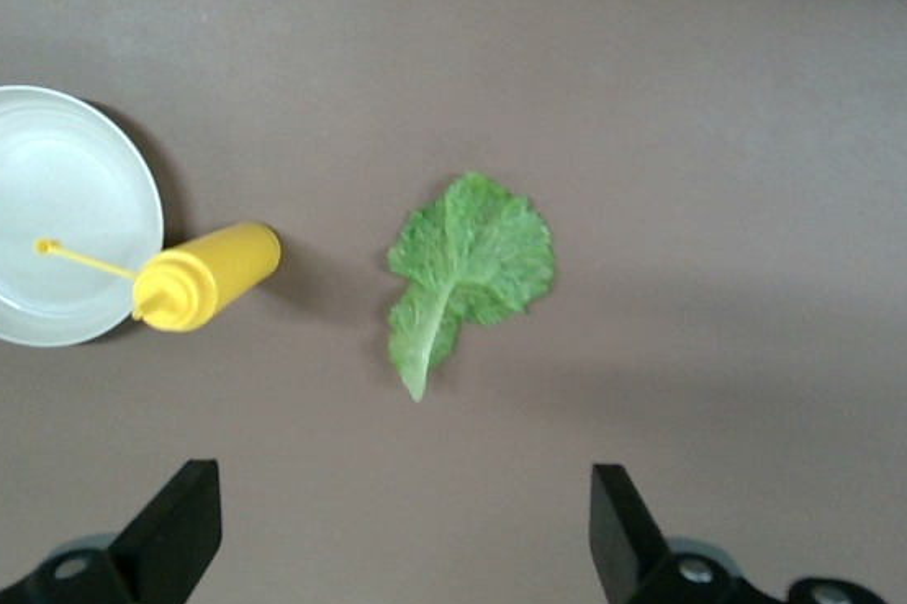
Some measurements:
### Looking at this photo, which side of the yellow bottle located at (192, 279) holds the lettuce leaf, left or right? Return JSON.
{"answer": "right"}

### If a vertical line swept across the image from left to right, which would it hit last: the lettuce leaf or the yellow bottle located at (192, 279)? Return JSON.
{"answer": "the lettuce leaf"}

